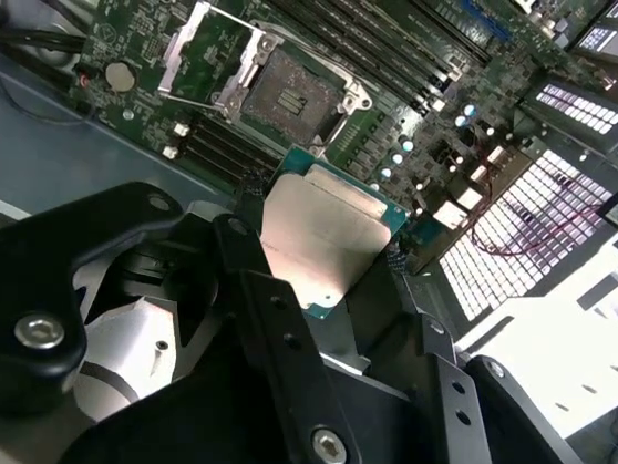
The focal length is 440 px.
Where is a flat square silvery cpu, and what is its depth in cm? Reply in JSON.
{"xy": [328, 238], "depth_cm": 14.2}
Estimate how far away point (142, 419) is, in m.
0.062
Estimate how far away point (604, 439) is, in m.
1.913
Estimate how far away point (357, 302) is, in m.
0.149
